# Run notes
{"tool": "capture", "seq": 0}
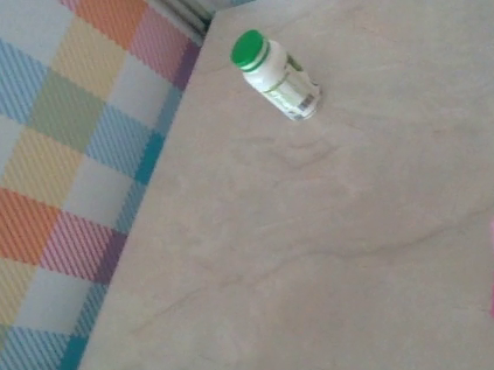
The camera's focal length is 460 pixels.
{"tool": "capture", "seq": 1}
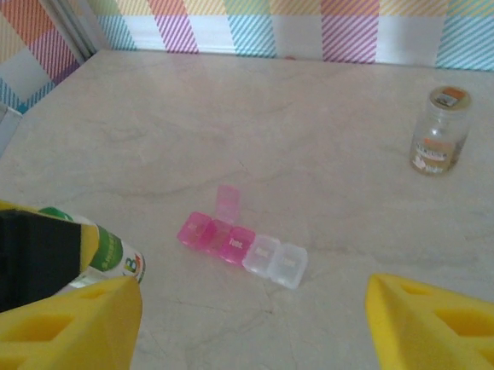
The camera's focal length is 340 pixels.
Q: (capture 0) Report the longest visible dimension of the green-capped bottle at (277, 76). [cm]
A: That's around 11.1 cm.
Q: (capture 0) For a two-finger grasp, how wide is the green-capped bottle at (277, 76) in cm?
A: It measures about 4.9 cm.
